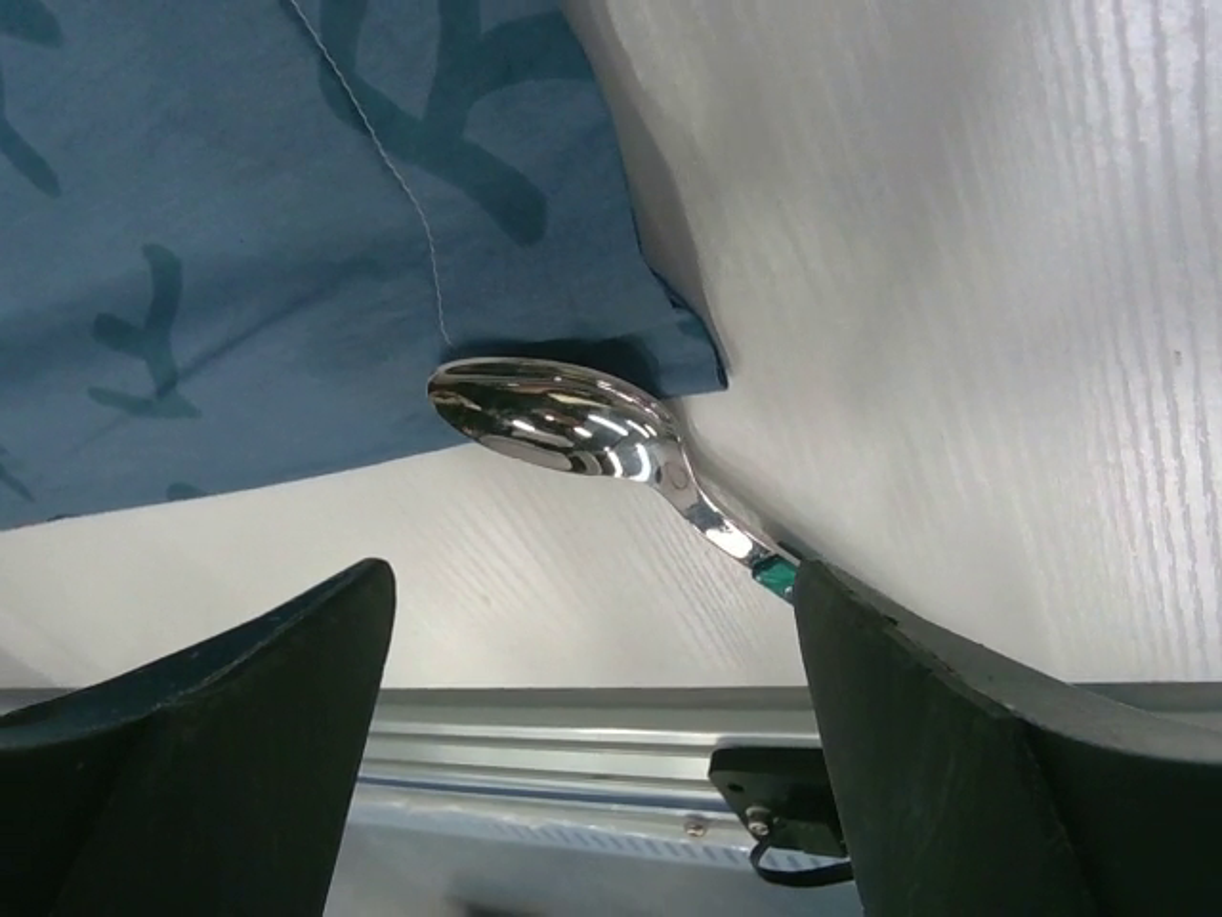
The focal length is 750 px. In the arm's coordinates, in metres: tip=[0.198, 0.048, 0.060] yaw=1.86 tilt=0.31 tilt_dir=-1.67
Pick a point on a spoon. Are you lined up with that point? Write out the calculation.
Spoon: pixel (541, 411)
Spot straight below the gripper: (638, 449)
Gap right in the picture ≈ -0.022 m
Gap up in the picture ≈ 0.009 m
Picture right, in the arm's axes = (cos(yaw), sin(yaw)) = (cos(1.86), sin(1.86)) = (-0.285, 0.958)
Picture up, in the arm's axes = (-sin(yaw), cos(yaw)) = (-0.958, -0.285)
Move = gap right * picture right + gap up * picture up = -0.022 * (-0.285, 0.958) + 0.009 * (-0.958, -0.285) = (-0.002, -0.024) m
Target = tip + move = (0.198, 0.048) + (-0.002, -0.024) = (0.196, 0.024) m
Distance to move = sqrt((-0.002)^2 + (-0.024)^2) = 0.024 m
Lined up (within 0.02 m)? 0.024 >= 0.02, so no
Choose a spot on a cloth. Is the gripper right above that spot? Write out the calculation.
Cloth: pixel (218, 297)
Spot straight below the gripper: (638, 449)
Gap right in the picture ≈ -0.111 m
Gap up in the picture ≈ 0.019 m
Picture right, in the arm's axes = (cos(yaw), sin(yaw)) = (cos(1.86), sin(1.86)) = (-0.285, 0.958)
Picture up, in the arm's axes = (-sin(yaw), cos(yaw)) = (-0.958, -0.285)
Move = gap right * picture right + gap up * picture up = -0.111 * (-0.285, 0.958) + 0.019 * (-0.958, -0.285) = (0.013, -0.112) m
Target = tip + move = (0.198, 0.048) + (0.013, -0.112) = (0.211, -0.064) m
Distance to move = sqrt(0.013^2 + (-0.112)^2) = 0.113 m
Lined up (within 0.02 m)? 0.113 >= 0.02, so no
